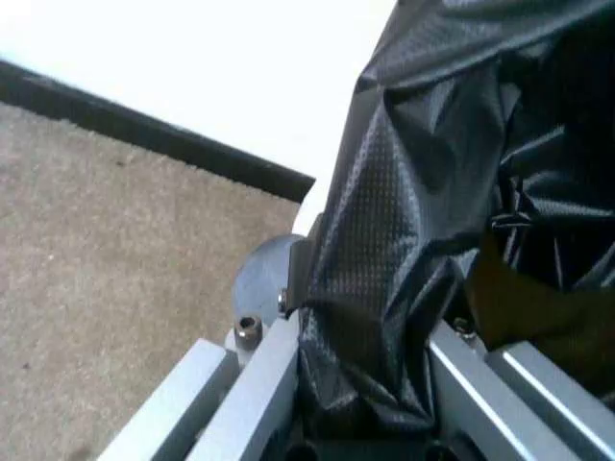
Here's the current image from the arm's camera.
the depth at the spot at x=110, y=274 (cm)?
Answer: 39
In terms of distance to the camera, which is greater: the spot at x=41, y=318 or the spot at x=86, y=186?
Answer: spot at x=86, y=186
The spot at x=86, y=186 from the spot at x=56, y=322, distance (cm)?
Answer: 14
Give the depth of the spot at x=56, y=322 relative to the camera. (in cm)
Answer: 35
Along the viewing direction, how far away is the spot at x=121, y=413 (cm)?
Answer: 34
How far into the scene is the spot at x=149, y=106, counting from the camera (cm)?
Answer: 42
depth of the spot at x=167, y=223
(in cm)
Answer: 45
Kindly provide the distance between the spot at x=149, y=106 and the spot at x=41, y=318. (in cm)
Answer: 23
